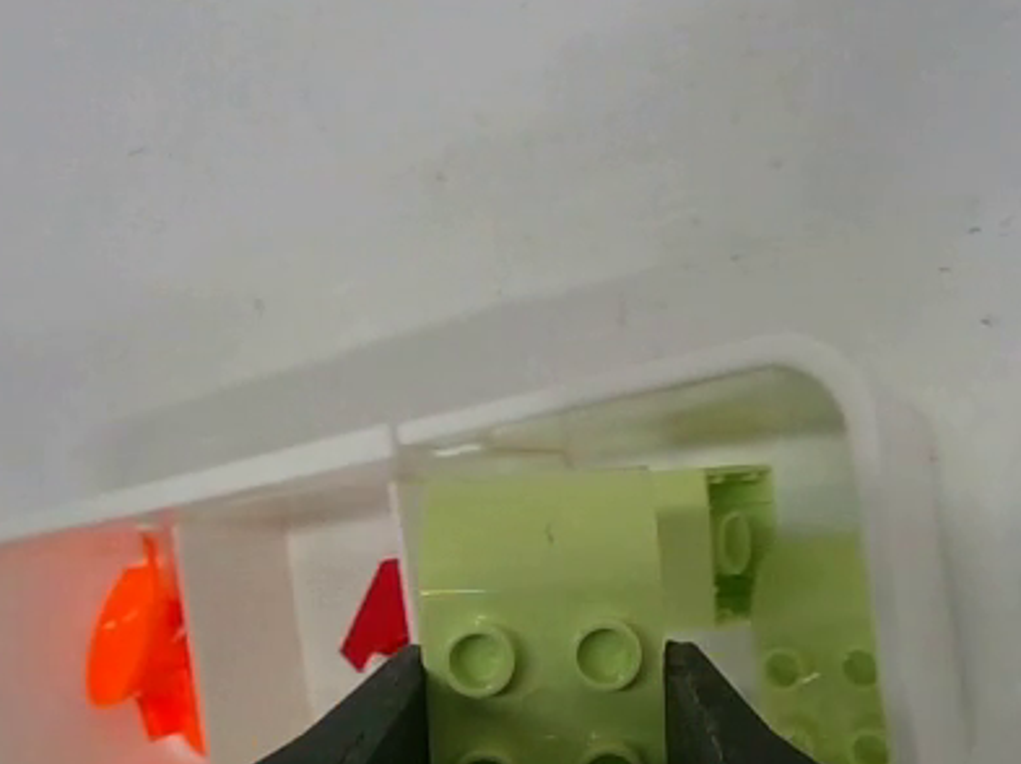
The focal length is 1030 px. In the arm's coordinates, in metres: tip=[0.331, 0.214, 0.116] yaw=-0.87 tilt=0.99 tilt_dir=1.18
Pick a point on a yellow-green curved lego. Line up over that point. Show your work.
Yellow-green curved lego: pixel (541, 606)
Going straight down, the gripper lands at: (553, 667)
Offset right in the image ≈ 0.006 m
Offset up in the image ≈ 0.010 m
Image right, in the arm's axes = (cos(yaw), sin(yaw)) = (cos(-0.87), sin(-0.87)) = (0.645, -0.764)
Image up, in the arm's axes = (-sin(yaw), cos(yaw)) = (0.764, 0.645)
Move = offset right × image right + offset up × image up = 0.006 × (0.645, -0.764) + 0.010 × (0.764, 0.645) = (0.012, 0.002) m
Target = tip + move = (0.331, 0.214) + (0.012, 0.002) = (0.343, 0.216) m
Length of the move = √(0.012² + 0.002²) = 0.012 m
Lined up before the move (within 0.02 m)? 0.012 < 0.02, so yes
